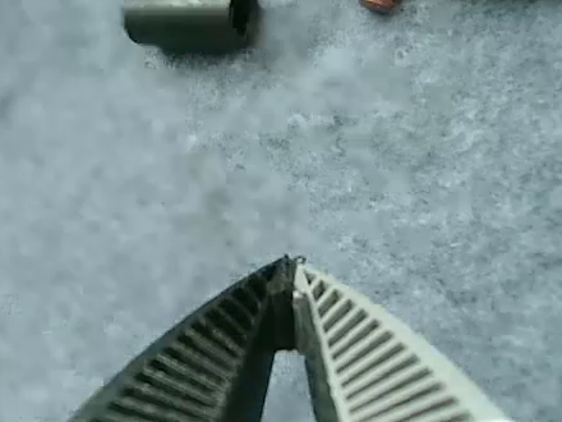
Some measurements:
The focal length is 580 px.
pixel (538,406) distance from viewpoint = 12 centimeters
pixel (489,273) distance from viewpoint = 13 centimeters
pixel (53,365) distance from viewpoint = 16 centimeters
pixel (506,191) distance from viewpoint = 13 centimeters
